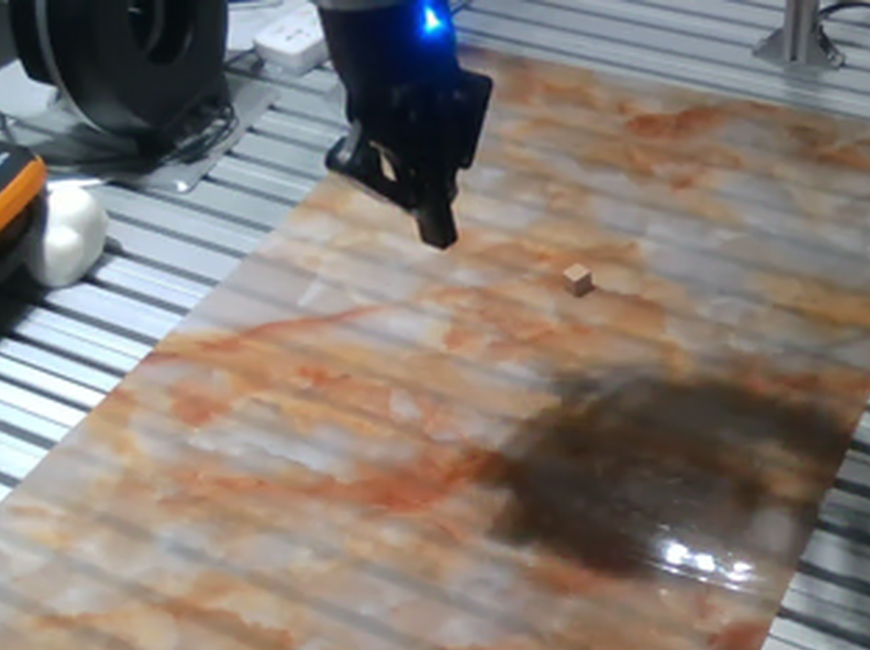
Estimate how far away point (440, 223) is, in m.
0.828
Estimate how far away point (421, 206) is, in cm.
81.3
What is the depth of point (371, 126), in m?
0.751
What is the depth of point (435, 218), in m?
0.822
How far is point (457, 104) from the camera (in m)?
0.817
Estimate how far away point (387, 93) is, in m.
0.750
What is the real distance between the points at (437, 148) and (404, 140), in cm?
3.0
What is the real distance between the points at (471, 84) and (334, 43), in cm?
10.6
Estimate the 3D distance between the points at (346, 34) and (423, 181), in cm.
10.8
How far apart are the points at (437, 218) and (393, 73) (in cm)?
11.4
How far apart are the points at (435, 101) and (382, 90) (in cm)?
4.0
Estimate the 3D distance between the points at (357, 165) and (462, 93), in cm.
10.0
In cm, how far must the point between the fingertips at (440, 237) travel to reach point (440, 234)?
1.7
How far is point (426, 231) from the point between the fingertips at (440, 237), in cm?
2.3
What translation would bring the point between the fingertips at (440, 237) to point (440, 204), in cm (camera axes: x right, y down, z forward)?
0.2, -1.8, -1.8
